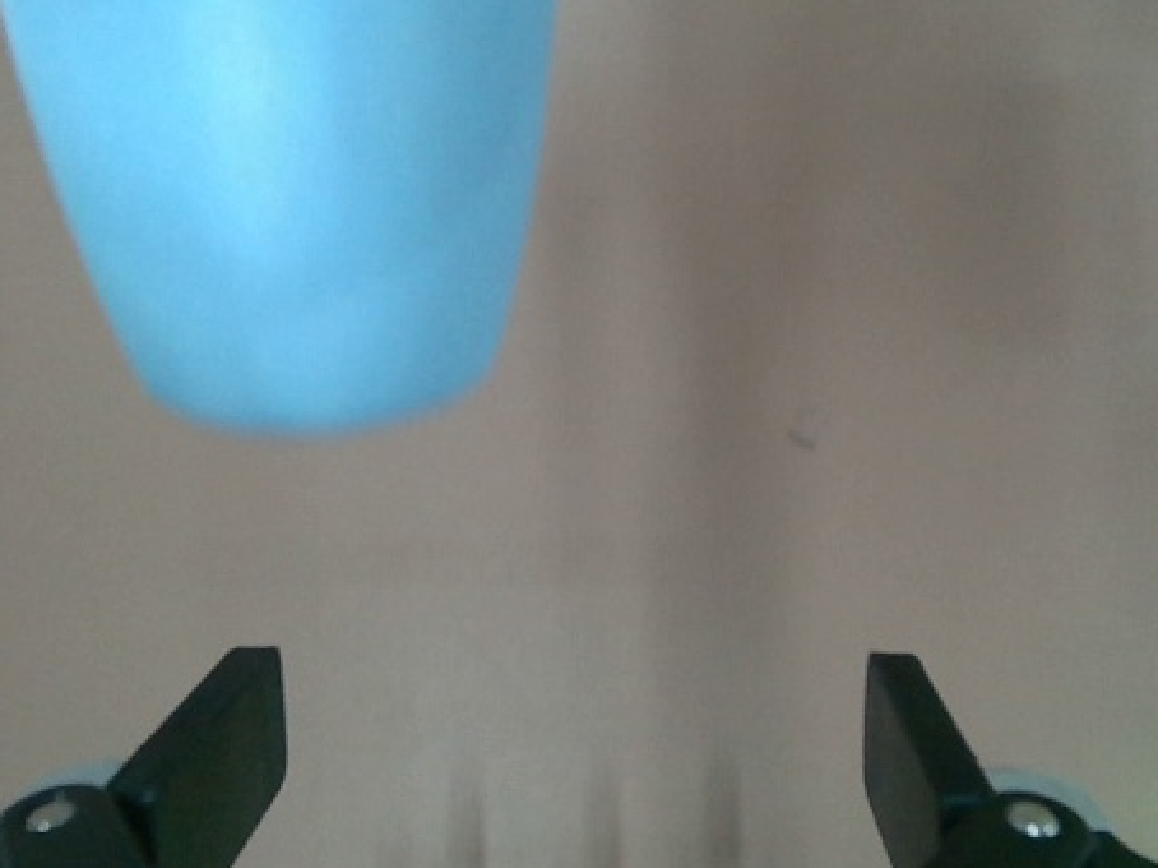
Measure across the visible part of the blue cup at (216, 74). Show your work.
True span ≈ 9.6 cm
Edge pixels: (19, 74), (547, 74)
Span in the image = 547 - 19 = 528 px
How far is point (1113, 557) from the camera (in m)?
0.626
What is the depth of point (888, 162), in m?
0.619
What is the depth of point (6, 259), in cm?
60.2
